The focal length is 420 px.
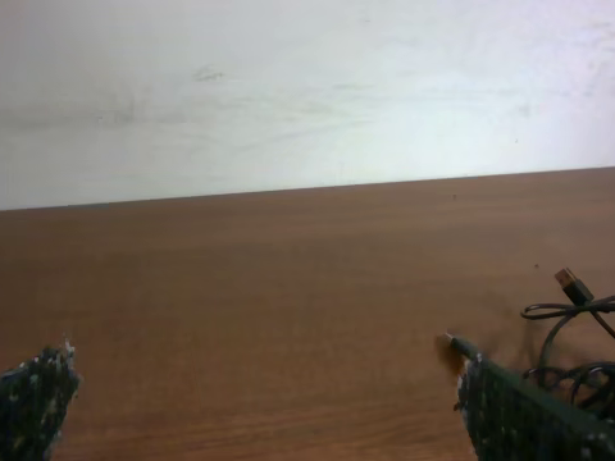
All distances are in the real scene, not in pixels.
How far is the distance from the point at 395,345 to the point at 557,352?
0.126 m

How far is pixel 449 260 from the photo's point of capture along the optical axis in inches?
18.17

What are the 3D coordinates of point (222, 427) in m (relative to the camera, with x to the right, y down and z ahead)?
(-0.058, 0.135, 0.279)

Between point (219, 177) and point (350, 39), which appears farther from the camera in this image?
point (219, 177)

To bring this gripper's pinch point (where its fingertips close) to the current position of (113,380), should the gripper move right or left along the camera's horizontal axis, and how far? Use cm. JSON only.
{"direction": "left", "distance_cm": 14.3}

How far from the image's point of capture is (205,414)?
11.35 inches

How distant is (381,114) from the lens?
0.606 meters

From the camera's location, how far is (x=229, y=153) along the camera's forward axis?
601 mm

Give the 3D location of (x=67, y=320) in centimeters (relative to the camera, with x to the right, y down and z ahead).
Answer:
(-22.6, 8.5, 37.2)

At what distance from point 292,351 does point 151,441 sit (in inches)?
4.91

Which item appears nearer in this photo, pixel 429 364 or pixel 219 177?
pixel 429 364

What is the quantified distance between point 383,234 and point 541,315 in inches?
7.35

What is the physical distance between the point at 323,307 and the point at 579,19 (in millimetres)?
530

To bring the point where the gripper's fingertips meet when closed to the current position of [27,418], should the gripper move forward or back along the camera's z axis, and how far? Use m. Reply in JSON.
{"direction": "back", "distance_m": 0.020}

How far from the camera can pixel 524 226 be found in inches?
20.76

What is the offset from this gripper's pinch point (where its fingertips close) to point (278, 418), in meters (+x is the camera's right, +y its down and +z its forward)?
(-0.012, 0.096, 0.192)

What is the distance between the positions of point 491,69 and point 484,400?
0.607 meters

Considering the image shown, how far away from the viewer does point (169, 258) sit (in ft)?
1.539

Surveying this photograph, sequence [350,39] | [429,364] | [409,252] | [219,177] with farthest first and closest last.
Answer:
[219,177], [350,39], [409,252], [429,364]

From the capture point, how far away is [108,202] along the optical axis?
23.92 inches

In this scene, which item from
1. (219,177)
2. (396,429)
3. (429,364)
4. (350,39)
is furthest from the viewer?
(219,177)

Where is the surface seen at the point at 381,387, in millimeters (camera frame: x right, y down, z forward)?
(54, 116, 311)

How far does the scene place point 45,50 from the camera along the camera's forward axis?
1.652ft

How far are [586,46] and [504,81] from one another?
11.4 centimetres

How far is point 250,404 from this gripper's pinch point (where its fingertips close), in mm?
224

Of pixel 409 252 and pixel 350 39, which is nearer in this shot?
pixel 409 252

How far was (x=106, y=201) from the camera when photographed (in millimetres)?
609
